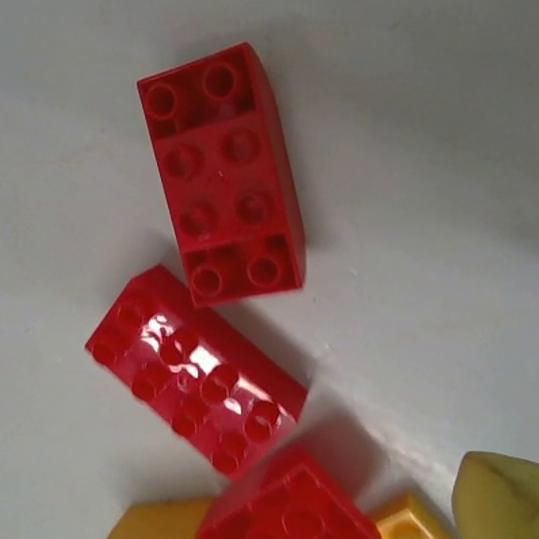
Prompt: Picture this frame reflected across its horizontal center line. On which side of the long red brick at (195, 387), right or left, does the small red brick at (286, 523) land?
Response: right

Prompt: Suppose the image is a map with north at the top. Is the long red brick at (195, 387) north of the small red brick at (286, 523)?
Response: yes

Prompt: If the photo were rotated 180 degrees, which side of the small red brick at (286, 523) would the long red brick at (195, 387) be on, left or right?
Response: right

